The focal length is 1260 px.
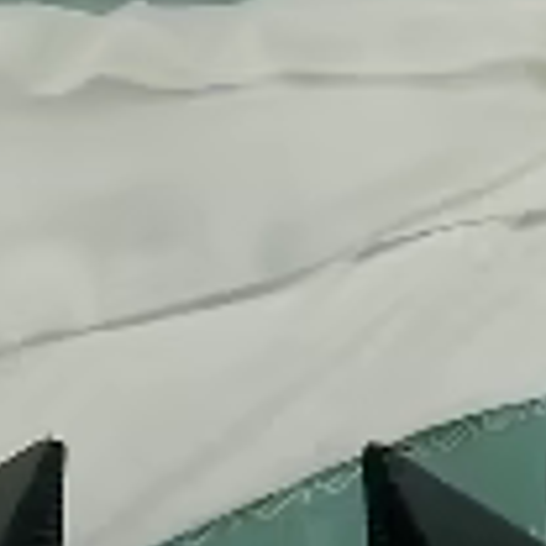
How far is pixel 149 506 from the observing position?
36.8 centimetres

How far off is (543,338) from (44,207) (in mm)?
272

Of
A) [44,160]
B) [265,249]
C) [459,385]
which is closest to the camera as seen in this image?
[44,160]

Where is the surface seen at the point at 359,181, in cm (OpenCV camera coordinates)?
(2.9, -3.1, 42.2)

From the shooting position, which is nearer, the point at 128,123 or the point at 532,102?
the point at 128,123

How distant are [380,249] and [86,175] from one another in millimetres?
135

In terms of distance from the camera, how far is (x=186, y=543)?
15.05 inches

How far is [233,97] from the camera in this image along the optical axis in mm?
372

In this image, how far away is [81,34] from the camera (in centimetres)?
32.7

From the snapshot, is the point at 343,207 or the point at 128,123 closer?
the point at 128,123

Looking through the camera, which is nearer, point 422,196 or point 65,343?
point 65,343

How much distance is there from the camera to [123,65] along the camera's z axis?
13.36 inches

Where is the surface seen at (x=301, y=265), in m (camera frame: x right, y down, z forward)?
(0.009, -0.002, 0.405)

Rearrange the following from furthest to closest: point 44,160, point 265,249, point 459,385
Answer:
1. point 459,385
2. point 265,249
3. point 44,160

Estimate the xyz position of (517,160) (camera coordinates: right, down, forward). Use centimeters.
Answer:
(9.5, -4.4, 49.4)

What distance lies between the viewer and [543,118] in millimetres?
504

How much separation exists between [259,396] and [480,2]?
170 mm

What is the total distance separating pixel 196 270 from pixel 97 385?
1.86 inches

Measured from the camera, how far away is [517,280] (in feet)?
1.66

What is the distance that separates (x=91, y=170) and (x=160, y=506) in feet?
0.34

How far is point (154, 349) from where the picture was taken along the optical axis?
1.186 ft

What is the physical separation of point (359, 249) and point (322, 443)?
0.07 m

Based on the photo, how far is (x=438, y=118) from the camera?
45.1cm
